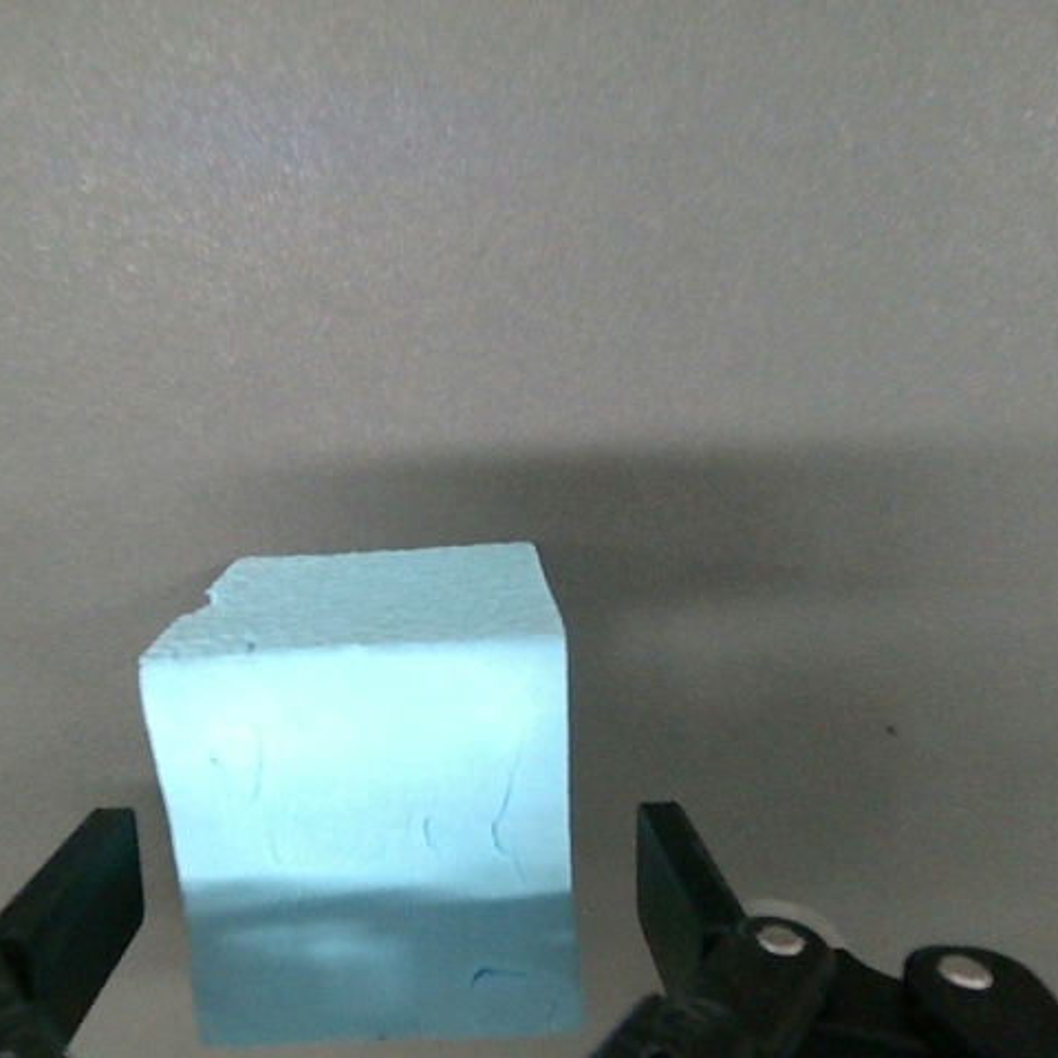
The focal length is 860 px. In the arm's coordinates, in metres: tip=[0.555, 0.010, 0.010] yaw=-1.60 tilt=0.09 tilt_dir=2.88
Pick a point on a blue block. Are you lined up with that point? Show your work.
Blue block: pixel (358, 710)
Spot straight below the gripper: (391, 861)
Offset right in the image ≈ 0.001 m
Offset up in the image ≈ 0.049 m
Image right, in the arm's axes = (cos(yaw), sin(yaw)) = (cos(-1.60), sin(-1.60)) = (-0.029, -1.000)
Image up, in the arm's axes = (-sin(yaw), cos(yaw)) = (1.000, -0.029)
Move = offset right × image right + offset up × image up = 0.001 × (-0.029, -1.000) + 0.049 × (1.000, -0.029) = (0.049, -0.002) m
New position = tip + move = (0.555, 0.010) + (0.049, -0.002) = (0.604, 0.008) m
Length of the move = √(0.049² + (-0.002)²) = 0.049 m
Lined up (within 0.02 m)? 0.049 ≥ 0.02, so no
